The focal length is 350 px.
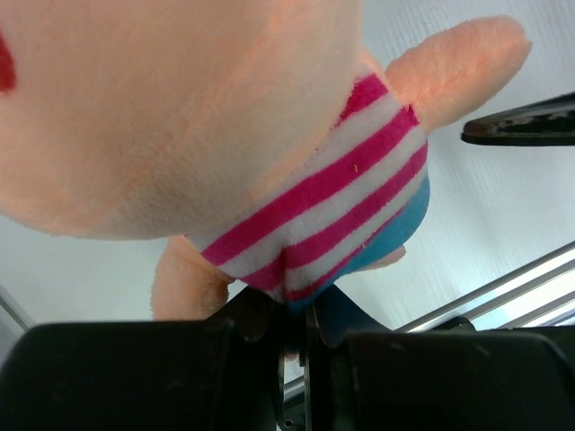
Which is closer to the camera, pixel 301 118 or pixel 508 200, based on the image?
pixel 301 118

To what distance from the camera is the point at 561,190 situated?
284mm

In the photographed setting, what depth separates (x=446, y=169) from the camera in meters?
0.274

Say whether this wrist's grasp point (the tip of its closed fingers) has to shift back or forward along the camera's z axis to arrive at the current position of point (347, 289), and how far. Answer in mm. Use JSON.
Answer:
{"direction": "forward", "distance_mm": 151}

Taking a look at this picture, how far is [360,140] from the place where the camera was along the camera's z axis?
0.262ft

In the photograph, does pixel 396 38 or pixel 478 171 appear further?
pixel 478 171

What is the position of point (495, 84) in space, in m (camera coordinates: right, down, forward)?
(0.049, -0.032, 0.084)

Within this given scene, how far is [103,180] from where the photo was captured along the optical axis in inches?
2.45

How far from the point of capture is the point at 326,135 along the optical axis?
7.7 centimetres

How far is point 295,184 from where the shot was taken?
0.254ft

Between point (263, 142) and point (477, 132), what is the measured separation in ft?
0.176

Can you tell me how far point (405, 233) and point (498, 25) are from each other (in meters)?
0.056

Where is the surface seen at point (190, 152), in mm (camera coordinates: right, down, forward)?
(-19, -12, 64)

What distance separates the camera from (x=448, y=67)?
0.274ft

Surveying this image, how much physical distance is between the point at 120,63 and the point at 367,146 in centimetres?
5.2

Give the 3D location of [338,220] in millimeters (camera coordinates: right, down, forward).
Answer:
(11, 1, 82)

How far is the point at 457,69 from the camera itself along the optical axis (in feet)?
0.272

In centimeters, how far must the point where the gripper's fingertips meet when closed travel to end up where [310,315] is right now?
6.8

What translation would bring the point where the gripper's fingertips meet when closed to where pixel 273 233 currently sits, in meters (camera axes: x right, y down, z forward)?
(-0.005, -0.015, -0.069)

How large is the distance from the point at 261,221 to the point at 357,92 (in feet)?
0.119

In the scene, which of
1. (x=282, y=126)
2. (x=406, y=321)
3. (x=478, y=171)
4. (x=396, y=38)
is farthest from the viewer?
(x=406, y=321)

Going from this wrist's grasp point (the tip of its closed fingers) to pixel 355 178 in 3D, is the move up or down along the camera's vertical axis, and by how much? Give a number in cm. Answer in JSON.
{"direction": "up", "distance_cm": 2.8}

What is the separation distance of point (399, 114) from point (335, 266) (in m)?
0.040

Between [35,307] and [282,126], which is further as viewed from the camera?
[35,307]

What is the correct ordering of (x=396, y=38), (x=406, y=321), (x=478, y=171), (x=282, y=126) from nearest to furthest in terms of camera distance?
1. (x=282, y=126)
2. (x=396, y=38)
3. (x=478, y=171)
4. (x=406, y=321)

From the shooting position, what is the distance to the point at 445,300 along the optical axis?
30.7cm

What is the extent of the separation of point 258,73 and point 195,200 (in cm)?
2.7
